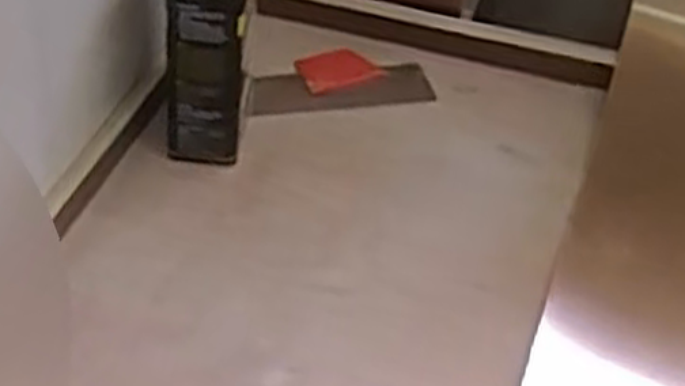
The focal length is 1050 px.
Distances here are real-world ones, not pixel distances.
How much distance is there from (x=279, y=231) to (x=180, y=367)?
0.23 metres

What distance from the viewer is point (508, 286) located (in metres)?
1.15

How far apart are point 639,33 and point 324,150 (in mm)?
417

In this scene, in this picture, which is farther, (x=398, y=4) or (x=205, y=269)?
(x=398, y=4)

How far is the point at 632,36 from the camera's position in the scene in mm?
1335

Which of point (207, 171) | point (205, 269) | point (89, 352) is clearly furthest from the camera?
point (207, 171)

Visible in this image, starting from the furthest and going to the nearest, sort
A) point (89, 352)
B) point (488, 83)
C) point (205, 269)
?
1. point (488, 83)
2. point (205, 269)
3. point (89, 352)

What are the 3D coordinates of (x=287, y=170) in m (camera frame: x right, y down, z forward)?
(-0.064, -0.026, 1.220)

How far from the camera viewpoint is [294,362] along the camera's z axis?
3.372 feet

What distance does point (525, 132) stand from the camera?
137.8 centimetres

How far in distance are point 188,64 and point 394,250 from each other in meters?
0.30

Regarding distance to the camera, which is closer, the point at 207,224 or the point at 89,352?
the point at 89,352

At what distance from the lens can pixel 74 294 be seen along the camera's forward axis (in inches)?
40.43

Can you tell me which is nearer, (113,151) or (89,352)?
(89,352)

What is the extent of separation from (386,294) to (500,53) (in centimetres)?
48.0

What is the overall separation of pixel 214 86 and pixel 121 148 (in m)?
0.14

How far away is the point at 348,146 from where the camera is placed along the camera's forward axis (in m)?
1.30

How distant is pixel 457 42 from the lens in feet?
4.78

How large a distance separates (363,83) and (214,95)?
275 millimetres

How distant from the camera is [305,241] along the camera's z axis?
116.6 cm

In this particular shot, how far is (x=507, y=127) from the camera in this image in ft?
4.49

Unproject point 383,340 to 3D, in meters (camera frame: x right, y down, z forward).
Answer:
(0.041, 0.147, 1.064)

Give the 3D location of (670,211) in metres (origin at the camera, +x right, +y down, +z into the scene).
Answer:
(0.382, 0.021, 1.286)
